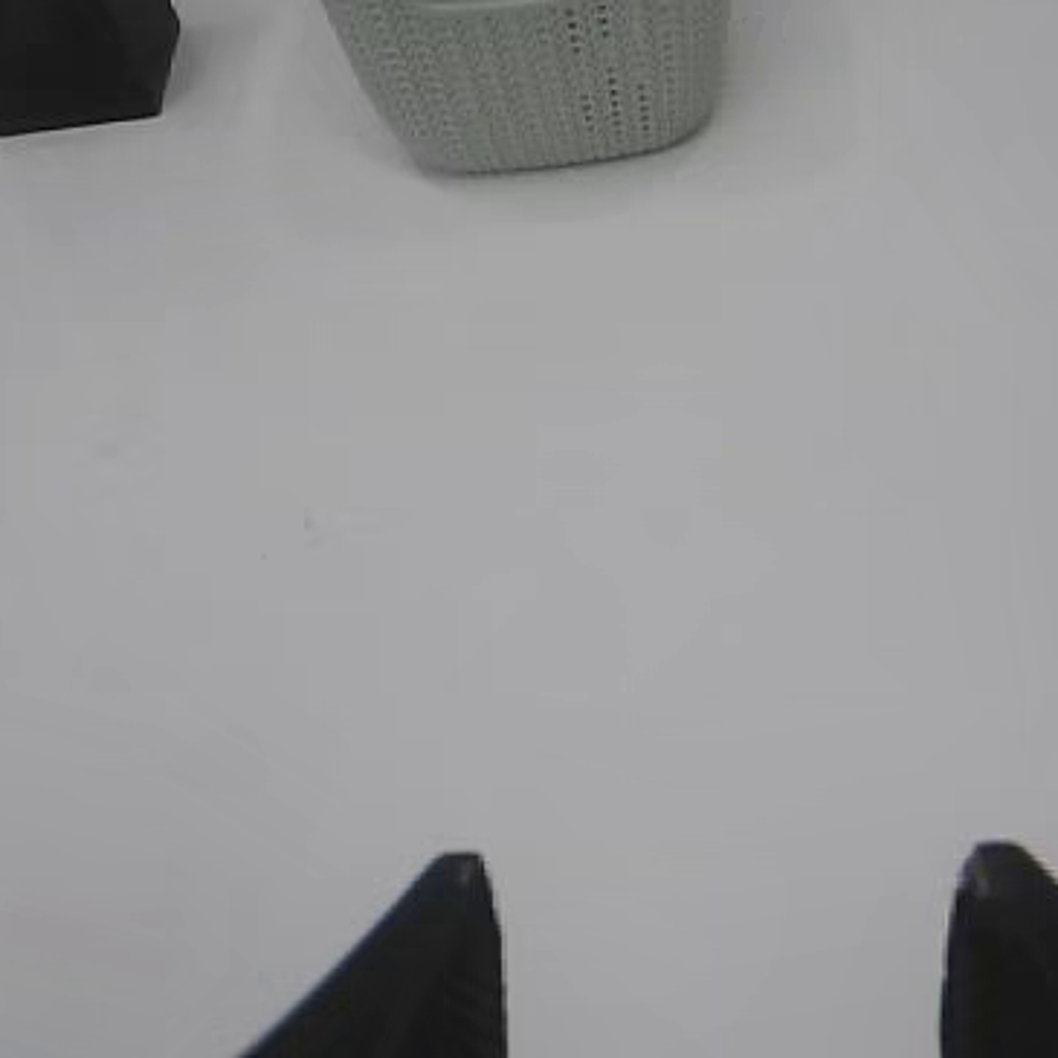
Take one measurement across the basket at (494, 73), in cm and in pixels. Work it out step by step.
Real size ≈ 13.2 cm
Edges: (352, 60), (720, 60)
Apparent size = 720 − 352 = 368 px
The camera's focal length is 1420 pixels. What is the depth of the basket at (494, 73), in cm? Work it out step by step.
Depth = focal length × real size / apparent size = 1420 × 13.2 / 368 = 50.9 cm
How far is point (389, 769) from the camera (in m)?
0.392
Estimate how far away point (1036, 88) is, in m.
0.553
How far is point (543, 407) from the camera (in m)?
0.472
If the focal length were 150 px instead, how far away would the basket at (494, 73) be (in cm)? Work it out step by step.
Depth = focal length × real size / apparent size = 150 × 13.2 / 368 = 5.4 cm
